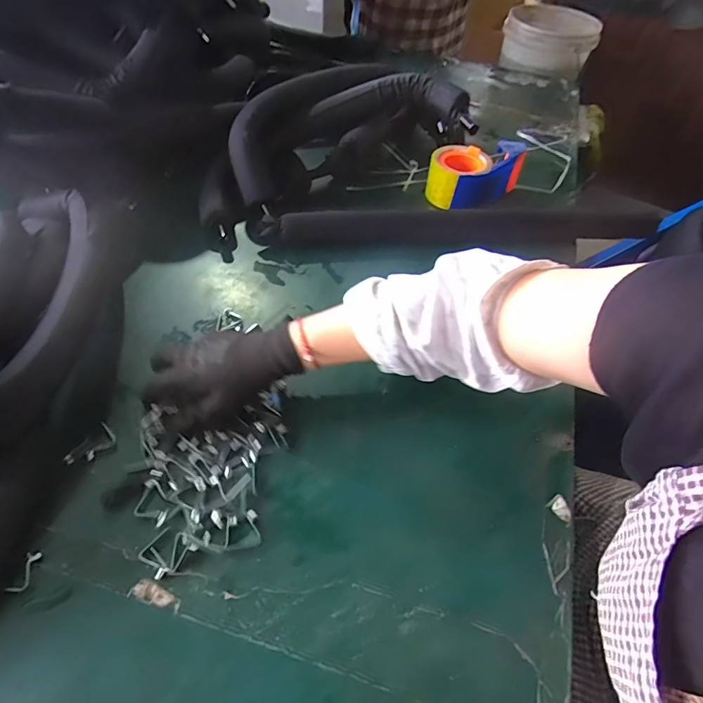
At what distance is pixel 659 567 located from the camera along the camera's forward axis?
0.233 meters

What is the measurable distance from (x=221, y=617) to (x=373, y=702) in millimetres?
128

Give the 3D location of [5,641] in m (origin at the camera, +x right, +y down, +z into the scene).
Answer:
(-0.257, 0.215, 0.326)

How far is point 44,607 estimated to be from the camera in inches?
13.38

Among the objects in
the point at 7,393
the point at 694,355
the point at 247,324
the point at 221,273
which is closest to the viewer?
the point at 694,355

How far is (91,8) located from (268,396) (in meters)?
0.590

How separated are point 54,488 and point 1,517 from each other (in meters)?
0.043

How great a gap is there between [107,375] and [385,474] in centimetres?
30.5

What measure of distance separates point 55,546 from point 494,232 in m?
0.660

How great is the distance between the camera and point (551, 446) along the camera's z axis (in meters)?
0.456

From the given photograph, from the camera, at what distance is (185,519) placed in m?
0.382

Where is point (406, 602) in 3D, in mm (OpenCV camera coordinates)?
(45, 202, 355)

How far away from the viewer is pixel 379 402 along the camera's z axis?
0.468 m

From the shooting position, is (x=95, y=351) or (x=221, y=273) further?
(x=221, y=273)

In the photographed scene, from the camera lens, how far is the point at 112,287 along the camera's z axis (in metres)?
0.541

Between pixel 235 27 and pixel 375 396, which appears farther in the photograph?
pixel 235 27

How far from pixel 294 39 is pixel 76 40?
704 millimetres

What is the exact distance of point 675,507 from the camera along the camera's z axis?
0.789 ft

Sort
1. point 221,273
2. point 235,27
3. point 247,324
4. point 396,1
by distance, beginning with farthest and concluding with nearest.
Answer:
point 396,1, point 235,27, point 221,273, point 247,324

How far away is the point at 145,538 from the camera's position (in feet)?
1.223

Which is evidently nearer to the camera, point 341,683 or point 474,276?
point 341,683

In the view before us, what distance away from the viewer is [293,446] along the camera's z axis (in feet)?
1.423

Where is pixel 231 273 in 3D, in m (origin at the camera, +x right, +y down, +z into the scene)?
(-0.163, -0.106, 0.597)
